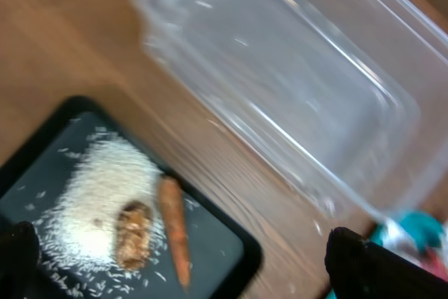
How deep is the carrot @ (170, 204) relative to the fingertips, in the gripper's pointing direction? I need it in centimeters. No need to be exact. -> It's 19 cm.
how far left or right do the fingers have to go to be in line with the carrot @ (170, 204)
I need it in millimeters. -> 14 mm left, more or less.
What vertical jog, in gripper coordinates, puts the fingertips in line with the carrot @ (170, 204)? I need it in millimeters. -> It's 139 mm down.
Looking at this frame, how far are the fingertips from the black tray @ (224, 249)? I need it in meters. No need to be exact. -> Looks like 0.28 m.
